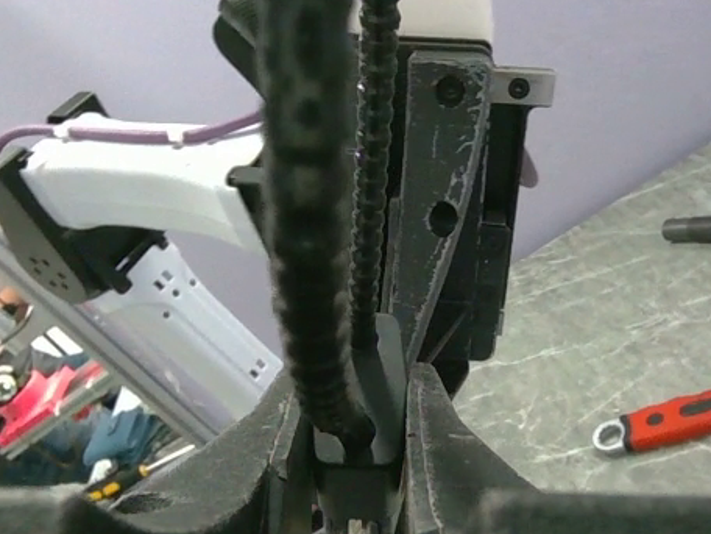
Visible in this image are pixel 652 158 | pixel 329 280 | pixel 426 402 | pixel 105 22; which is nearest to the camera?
pixel 329 280

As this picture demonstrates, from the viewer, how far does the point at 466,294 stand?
0.213m

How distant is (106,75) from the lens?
0.779m

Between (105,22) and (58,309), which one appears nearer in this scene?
(105,22)

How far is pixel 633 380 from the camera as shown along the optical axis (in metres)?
0.591

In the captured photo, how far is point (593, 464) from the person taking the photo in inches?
21.68

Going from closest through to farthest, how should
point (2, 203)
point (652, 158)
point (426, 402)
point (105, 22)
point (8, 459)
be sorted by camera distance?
point (426, 402), point (2, 203), point (105, 22), point (652, 158), point (8, 459)

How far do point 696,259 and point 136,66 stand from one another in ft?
2.080

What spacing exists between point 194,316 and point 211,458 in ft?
1.497

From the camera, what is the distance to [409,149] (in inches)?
7.25

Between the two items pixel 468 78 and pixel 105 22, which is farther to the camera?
pixel 105 22

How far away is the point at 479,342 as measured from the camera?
0.737 ft

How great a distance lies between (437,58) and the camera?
18.0 cm

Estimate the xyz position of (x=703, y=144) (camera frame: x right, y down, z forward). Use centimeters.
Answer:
(43.4, -15.2, 82.1)

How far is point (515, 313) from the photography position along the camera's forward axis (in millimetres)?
775

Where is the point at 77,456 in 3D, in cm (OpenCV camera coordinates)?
(-61.7, 42.2, 152.1)

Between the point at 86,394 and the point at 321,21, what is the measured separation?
1.507 metres

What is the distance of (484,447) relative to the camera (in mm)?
91

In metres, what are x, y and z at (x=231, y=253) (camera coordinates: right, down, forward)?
(-0.154, -0.016, 0.857)

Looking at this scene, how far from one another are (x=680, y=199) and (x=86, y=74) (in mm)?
682

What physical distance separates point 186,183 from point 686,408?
16.23 inches

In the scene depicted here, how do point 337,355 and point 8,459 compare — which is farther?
point 8,459

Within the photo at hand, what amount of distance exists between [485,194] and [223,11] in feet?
0.445
